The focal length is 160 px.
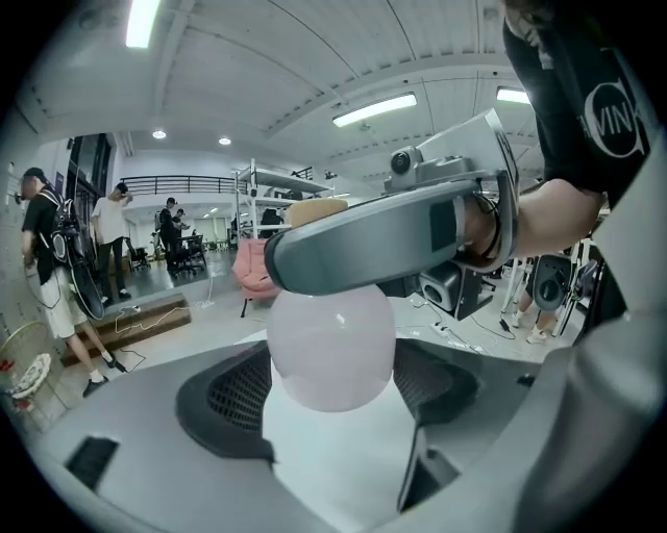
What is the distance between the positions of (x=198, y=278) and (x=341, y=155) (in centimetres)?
415.1

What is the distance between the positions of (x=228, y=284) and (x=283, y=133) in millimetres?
2965

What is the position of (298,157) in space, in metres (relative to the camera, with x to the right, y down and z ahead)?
(-0.822, -2.514, 3.200)

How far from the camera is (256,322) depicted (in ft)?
5.060

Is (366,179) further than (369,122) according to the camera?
Yes

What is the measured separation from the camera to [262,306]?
6.202 ft

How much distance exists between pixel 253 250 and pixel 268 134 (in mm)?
2254

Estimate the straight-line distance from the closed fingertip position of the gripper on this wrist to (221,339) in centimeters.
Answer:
162.7

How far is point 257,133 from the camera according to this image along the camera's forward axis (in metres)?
2.235

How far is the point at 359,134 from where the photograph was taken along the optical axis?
2638mm

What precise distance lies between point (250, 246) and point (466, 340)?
8.601 feet

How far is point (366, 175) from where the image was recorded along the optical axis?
5.009m

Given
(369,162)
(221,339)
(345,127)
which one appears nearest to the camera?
(221,339)

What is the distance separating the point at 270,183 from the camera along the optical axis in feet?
8.169

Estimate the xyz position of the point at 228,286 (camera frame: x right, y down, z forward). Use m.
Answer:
(-1.709, 0.351, 2.271)

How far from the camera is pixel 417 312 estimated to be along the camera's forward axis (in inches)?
62.57

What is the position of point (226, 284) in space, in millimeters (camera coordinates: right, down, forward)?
(-1732, 315, 2247)

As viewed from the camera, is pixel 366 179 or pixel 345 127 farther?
pixel 366 179

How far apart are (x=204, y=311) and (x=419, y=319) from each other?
8.282 feet

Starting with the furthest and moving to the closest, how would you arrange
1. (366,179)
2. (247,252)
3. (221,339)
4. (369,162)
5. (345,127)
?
1. (366,179)
2. (369,162)
3. (345,127)
4. (247,252)
5. (221,339)

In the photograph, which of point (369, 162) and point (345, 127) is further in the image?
point (369, 162)

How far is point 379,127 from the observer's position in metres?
2.334

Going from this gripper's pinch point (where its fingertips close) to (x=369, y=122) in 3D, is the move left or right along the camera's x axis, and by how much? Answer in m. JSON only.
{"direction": "right", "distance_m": 0.622}

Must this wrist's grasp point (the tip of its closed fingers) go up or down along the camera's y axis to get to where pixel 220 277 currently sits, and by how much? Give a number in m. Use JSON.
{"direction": "down", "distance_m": 0.141}

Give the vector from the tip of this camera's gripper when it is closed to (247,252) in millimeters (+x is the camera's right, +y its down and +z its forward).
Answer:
(-1126, -221, 1773)

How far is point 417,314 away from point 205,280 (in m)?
2.899

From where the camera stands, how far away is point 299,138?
269.5cm
